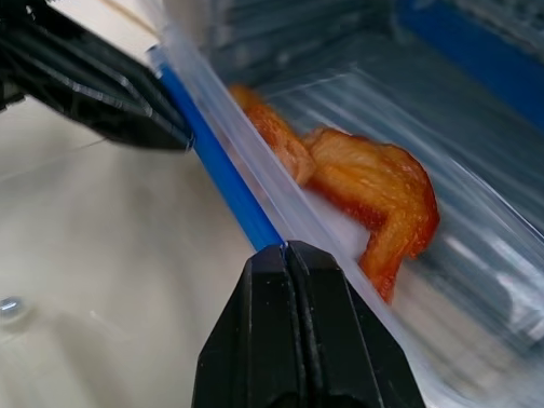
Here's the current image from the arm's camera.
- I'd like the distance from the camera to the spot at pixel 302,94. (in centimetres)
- Its depth is about 25.0 centimetres.
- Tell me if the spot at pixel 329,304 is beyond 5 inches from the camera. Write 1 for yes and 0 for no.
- 0
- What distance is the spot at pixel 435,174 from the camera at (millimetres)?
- Around 218 millimetres.
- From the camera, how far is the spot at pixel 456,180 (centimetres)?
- Somewhere near 21.4 centimetres.
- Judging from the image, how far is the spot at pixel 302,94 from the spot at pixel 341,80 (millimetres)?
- Just about 28 millimetres.
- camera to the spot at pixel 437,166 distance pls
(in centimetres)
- Estimated at 22.0 centimetres.
